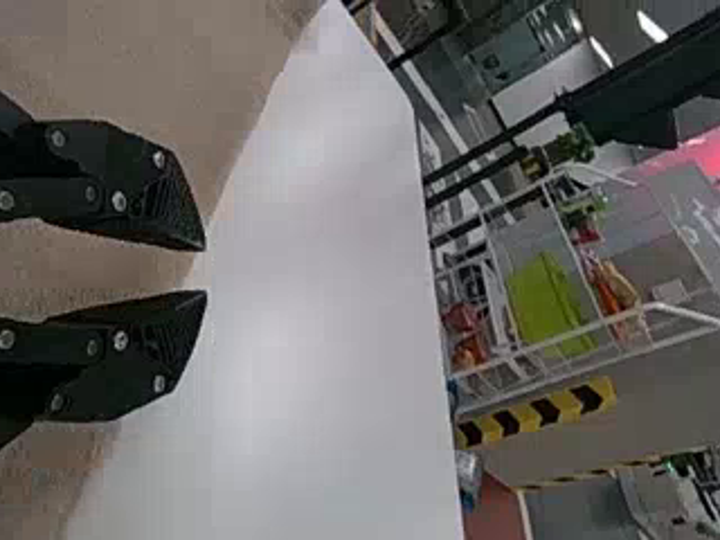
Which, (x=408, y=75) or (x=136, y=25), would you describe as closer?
(x=136, y=25)

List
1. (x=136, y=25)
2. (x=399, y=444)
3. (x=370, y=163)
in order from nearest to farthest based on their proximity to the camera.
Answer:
1. (x=136, y=25)
2. (x=399, y=444)
3. (x=370, y=163)

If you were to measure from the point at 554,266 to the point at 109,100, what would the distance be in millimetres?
1729

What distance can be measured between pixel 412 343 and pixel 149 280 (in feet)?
1.08

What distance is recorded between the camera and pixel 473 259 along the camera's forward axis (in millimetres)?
2315

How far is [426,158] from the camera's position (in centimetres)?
455.1

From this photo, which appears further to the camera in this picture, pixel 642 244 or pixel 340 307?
pixel 642 244

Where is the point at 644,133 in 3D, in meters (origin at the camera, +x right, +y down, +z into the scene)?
(1.244, -0.595, 2.087)

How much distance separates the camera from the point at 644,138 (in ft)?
6.89

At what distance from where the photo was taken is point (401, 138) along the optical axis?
874 mm

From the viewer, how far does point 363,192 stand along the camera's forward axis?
0.62 m

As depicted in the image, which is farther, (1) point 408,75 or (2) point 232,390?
(1) point 408,75

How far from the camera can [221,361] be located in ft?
1.01

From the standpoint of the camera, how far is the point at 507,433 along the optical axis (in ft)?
7.39

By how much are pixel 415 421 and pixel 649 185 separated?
6.205 ft

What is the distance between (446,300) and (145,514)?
7.804ft

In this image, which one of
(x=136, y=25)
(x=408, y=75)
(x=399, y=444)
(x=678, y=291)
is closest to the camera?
(x=136, y=25)

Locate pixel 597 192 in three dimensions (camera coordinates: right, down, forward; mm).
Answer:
(938, -307, 1898)

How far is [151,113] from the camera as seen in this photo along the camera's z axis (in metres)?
0.35

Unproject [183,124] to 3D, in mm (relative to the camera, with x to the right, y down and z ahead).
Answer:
(-134, -110, 372)

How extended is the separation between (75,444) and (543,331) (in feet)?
5.31

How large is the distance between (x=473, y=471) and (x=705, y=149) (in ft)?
6.69

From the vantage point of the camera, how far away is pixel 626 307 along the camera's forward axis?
151.6cm
